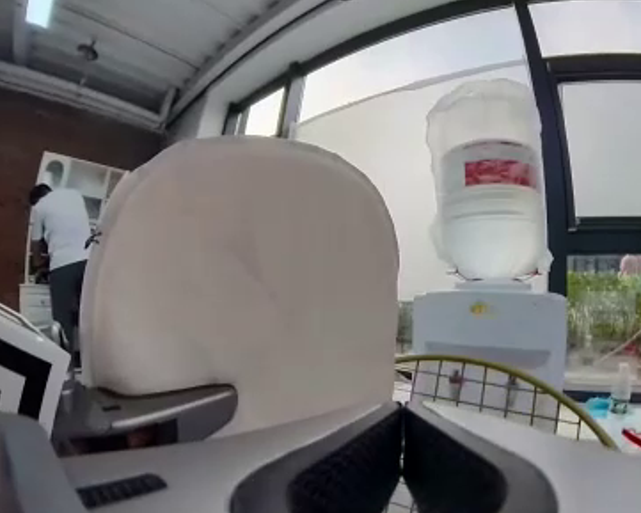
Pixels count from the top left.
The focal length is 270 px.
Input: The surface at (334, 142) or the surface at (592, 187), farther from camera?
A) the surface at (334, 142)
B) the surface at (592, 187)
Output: A
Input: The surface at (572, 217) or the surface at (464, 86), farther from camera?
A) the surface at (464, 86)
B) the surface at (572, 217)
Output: B
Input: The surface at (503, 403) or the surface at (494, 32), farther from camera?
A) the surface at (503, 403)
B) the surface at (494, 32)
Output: B
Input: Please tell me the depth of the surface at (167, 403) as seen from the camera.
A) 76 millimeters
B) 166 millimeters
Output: B
